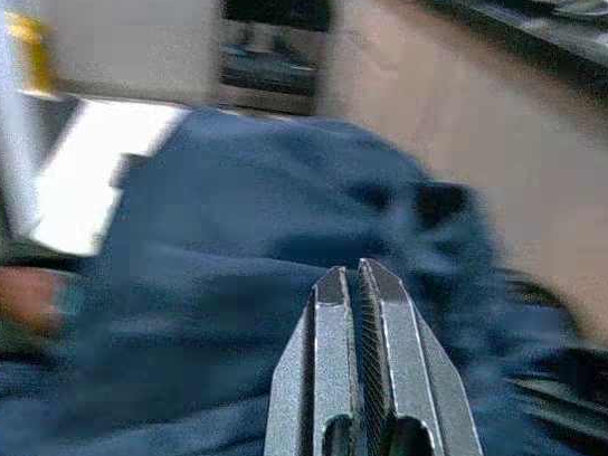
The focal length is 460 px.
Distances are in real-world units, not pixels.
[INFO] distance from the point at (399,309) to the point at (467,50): 0.987 m
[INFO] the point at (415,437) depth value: 0.058 m
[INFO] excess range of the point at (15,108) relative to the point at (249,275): 0.803 m
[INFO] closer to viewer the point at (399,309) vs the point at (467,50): the point at (399,309)
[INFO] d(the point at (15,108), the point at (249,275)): 1.021 m
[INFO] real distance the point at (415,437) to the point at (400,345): 0.012 m
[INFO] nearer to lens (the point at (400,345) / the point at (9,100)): the point at (400,345)
